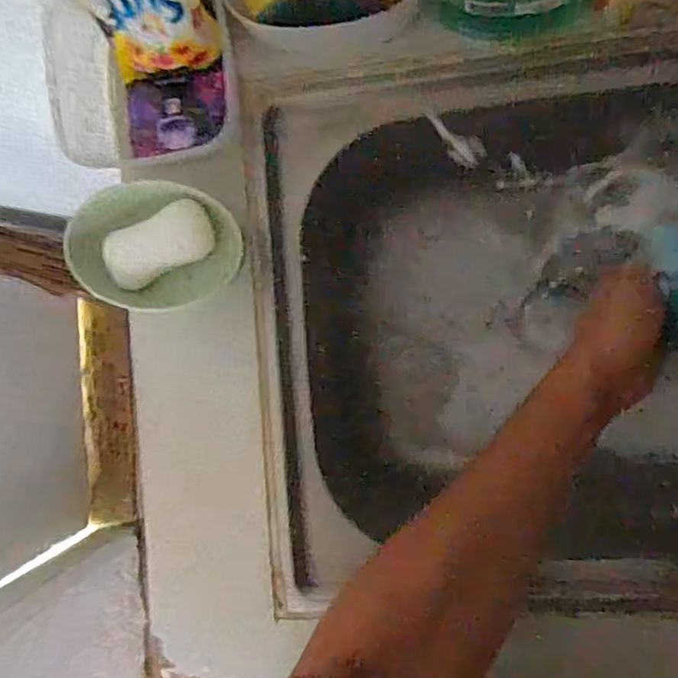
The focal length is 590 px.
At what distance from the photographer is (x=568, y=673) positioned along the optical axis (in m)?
0.34

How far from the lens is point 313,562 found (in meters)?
0.45

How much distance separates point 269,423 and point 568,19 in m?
0.35

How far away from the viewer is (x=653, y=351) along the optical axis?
0.38 m

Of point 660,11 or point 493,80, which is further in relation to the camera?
point 493,80

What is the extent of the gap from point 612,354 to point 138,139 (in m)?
0.38

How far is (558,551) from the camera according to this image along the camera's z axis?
1.199 feet

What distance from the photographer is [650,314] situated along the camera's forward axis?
1.262ft

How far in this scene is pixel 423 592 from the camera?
0.36 metres

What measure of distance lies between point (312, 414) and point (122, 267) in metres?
0.17

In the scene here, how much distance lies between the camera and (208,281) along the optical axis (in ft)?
1.41

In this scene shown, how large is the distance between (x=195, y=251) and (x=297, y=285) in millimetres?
79

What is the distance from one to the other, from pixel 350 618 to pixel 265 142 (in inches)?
13.02

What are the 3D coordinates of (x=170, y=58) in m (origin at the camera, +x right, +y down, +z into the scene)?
(-0.118, -0.197, 0.417)

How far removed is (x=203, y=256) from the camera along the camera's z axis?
42.0 cm

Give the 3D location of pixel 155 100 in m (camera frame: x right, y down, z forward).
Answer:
(-0.136, -0.178, 0.444)

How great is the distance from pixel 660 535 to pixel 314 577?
0.24m

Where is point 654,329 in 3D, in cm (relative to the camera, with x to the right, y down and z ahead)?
(21.1, -0.7, 38.2)

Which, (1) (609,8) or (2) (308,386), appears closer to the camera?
(1) (609,8)

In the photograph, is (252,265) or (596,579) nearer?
(596,579)

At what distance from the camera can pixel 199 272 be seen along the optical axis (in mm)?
426
